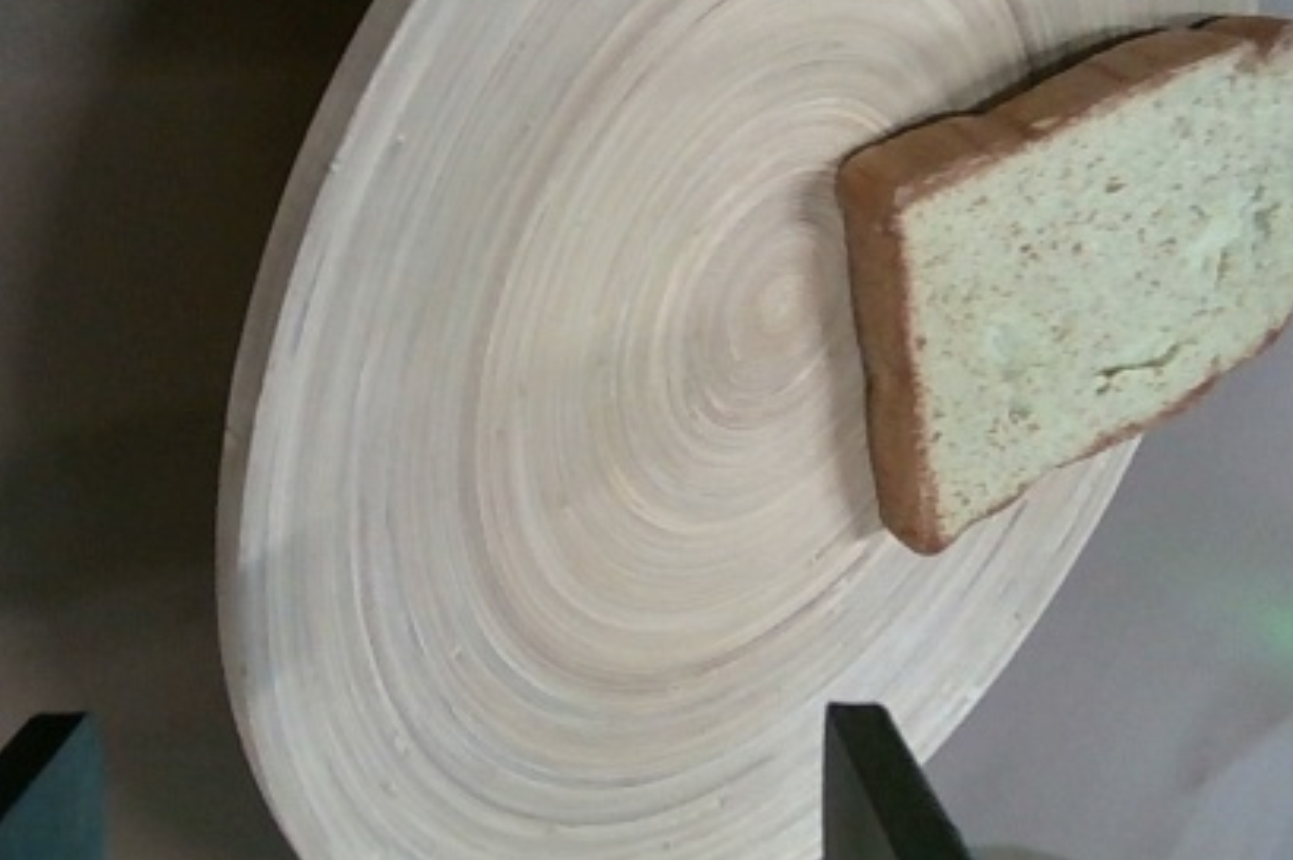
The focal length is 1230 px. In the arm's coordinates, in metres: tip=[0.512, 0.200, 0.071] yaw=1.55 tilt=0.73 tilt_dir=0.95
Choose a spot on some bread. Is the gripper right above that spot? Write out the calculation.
Bread: pixel (1079, 248)
Spot straight below the gripper: (329, 578)
Gap right in the picture ≈ 0.202 m
Gap up in the picture ≈ -0.003 m
Picture right, in the arm's axes = (cos(yaw), sin(yaw)) = (cos(1.55), sin(1.55)) = (0.021, 1.000)
Picture up, in the arm's axes = (-sin(yaw), cos(yaw)) = (-1.000, 0.021)
Move = gap right × picture right + gap up × picture up = 0.202 × (0.021, 1.000) + (-0.003) × (-1.000, 0.021) = (0.007, 0.202) m
Target = tip + move = (0.512, 0.200) + (0.007, 0.202) = (0.519, 0.402) m
Length of the move = √(0.007² + 0.202²) = 0.202 m
Lined up (within 0.02 m)? 0.202 ≥ 0.02, so no
